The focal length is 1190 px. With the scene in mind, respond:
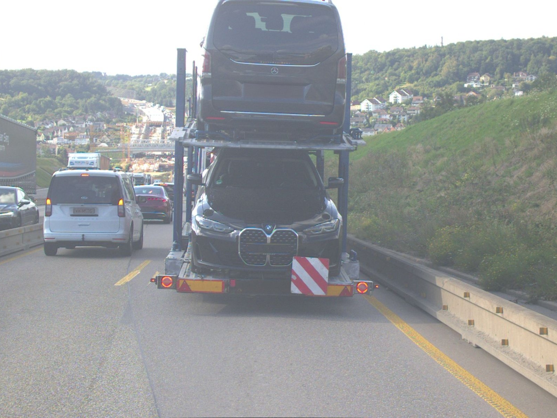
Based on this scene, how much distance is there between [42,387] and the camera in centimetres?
914

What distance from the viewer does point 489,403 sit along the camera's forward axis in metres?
8.66

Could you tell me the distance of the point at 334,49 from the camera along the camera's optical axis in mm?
14085

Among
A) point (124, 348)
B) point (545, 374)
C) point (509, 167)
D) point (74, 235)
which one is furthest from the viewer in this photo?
point (509, 167)

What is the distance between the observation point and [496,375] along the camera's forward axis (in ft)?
32.7

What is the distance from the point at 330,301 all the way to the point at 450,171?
133 feet

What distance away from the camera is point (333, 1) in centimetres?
1410

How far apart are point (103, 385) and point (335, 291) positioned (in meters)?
4.71

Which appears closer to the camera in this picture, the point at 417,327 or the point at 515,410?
the point at 515,410

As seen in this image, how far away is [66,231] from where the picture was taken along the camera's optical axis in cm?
2392

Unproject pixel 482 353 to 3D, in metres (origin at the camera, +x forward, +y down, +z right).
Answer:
(11.29, 1.36, 1.93)

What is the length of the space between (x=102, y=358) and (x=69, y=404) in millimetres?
2189

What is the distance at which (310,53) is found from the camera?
14.1 m

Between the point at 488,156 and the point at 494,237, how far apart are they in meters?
28.5

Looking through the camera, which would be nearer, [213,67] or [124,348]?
[124,348]

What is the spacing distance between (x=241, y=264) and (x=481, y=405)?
18.7 ft

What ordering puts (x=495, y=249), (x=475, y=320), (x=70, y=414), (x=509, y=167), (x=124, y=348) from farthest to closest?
1. (x=509, y=167)
2. (x=495, y=249)
3. (x=475, y=320)
4. (x=124, y=348)
5. (x=70, y=414)

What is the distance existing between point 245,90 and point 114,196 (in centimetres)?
1026

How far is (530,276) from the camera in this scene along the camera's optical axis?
57.4ft

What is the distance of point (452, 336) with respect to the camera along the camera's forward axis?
12.6 meters

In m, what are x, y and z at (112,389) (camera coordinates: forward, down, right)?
(8.98, 1.35, -1.25)

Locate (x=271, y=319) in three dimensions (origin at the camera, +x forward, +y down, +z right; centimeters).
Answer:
(1391, 128, -8)

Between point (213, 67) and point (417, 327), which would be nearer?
point (417, 327)
